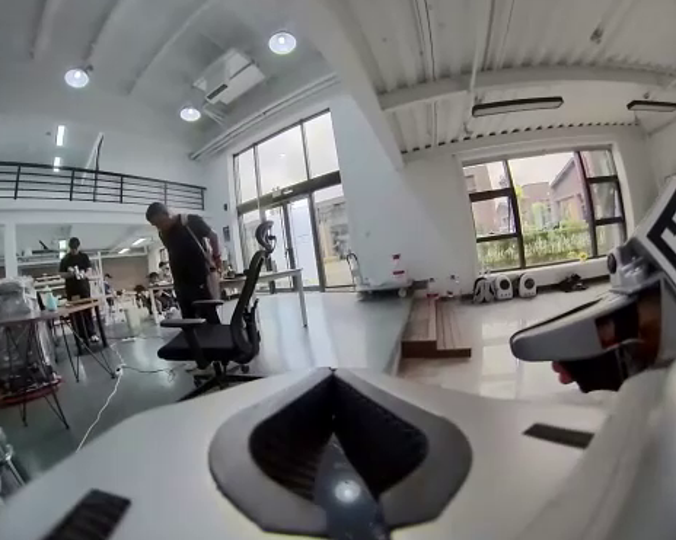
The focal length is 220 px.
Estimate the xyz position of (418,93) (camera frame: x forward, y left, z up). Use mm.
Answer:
(1721, -814, 1687)

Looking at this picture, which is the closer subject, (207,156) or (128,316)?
(128,316)

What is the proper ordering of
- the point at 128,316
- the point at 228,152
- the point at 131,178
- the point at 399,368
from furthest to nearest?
the point at 228,152
the point at 131,178
the point at 128,316
the point at 399,368

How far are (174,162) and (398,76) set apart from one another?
5423mm

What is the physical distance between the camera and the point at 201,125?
14.366 ft

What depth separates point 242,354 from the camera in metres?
1.09

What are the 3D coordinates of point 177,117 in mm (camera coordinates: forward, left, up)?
(3725, 3741, 3632)

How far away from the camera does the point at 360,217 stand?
3879 millimetres

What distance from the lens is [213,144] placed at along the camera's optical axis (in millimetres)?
4519

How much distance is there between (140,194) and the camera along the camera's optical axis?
143.07 inches

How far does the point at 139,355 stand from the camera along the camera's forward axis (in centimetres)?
170.6

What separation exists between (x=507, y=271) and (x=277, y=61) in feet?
18.19

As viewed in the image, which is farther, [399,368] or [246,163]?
[246,163]

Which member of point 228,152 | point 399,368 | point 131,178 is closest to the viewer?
point 399,368

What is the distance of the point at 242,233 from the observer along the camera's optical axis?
5.14 meters

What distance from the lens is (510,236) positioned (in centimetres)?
326.0

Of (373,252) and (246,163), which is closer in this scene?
(373,252)

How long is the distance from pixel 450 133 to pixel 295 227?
3.40 m

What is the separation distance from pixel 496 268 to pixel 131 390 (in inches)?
192.26

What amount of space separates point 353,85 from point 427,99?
31.35 inches

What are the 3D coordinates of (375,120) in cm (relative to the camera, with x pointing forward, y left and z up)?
(203.8, -41.6, 157.8)

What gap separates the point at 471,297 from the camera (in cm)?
338.6

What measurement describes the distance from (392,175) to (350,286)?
2215 mm
